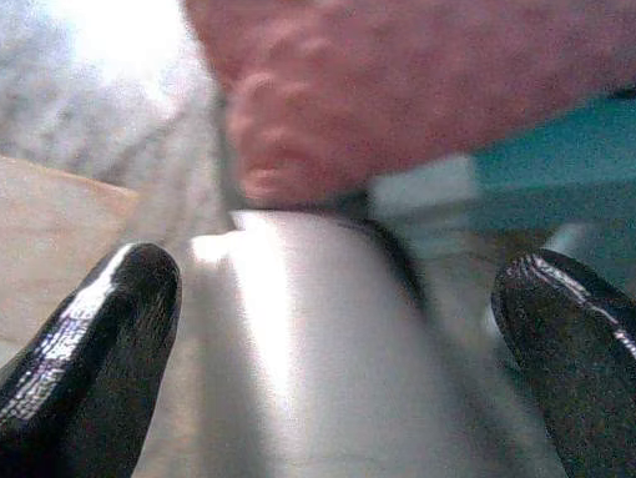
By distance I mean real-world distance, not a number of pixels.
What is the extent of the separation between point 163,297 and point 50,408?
0.102 ft

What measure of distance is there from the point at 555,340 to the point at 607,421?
0.015m

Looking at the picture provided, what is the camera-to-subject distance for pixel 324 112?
190mm

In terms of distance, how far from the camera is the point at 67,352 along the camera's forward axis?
0.064 metres

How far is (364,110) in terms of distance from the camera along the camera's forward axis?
0.195 m

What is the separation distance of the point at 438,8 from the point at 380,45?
0.031 metres

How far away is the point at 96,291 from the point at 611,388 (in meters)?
0.076

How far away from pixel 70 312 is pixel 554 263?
82 mm

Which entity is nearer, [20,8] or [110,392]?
[110,392]

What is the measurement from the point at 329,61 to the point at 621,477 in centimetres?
16.4

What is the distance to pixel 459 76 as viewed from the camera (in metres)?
0.208

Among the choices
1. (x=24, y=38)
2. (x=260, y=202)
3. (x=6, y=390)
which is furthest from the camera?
(x=24, y=38)

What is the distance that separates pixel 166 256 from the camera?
9.9 cm

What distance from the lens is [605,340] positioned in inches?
2.86

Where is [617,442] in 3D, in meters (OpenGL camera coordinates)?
(0.042, -0.028, -0.070)

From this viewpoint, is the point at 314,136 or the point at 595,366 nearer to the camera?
the point at 595,366

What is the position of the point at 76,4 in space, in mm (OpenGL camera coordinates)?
(-420, 409, -869)

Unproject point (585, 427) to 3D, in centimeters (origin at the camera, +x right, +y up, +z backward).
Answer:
(4.1, -2.9, -7.7)

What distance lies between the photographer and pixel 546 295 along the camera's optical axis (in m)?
0.089

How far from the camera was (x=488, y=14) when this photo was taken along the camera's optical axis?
0.211m

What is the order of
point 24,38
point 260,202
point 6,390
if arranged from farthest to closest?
1. point 24,38
2. point 260,202
3. point 6,390

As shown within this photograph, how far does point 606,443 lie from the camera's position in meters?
0.073

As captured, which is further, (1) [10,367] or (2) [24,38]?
(2) [24,38]
